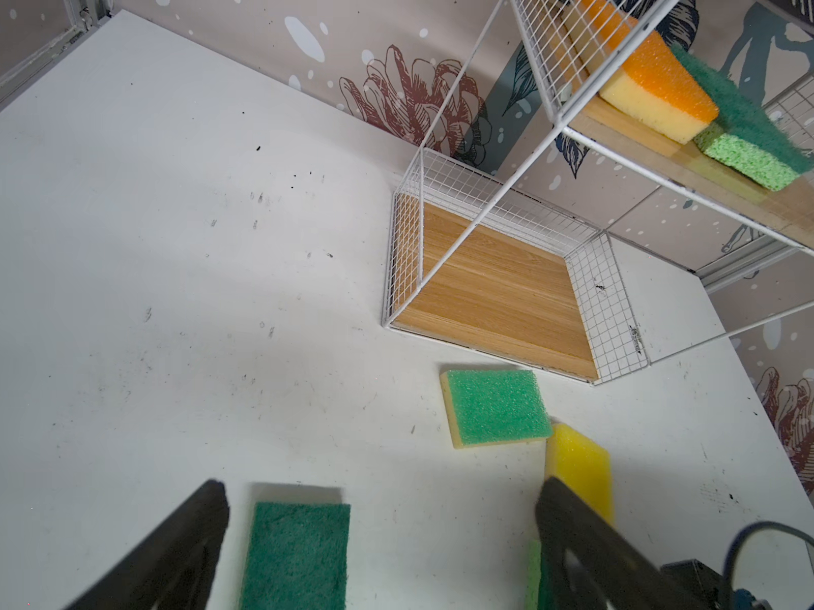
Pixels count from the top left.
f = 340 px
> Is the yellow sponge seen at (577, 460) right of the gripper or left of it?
Right, that's it.
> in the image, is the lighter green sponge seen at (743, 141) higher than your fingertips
Yes.
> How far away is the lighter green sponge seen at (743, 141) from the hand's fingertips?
I'd put it at 29.7 centimeters.
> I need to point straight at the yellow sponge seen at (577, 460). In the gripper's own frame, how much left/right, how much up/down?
Move 21.1 centimeters right and 21.9 centimeters down.
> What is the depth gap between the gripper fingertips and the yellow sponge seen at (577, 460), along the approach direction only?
Estimated 18.8 centimeters.
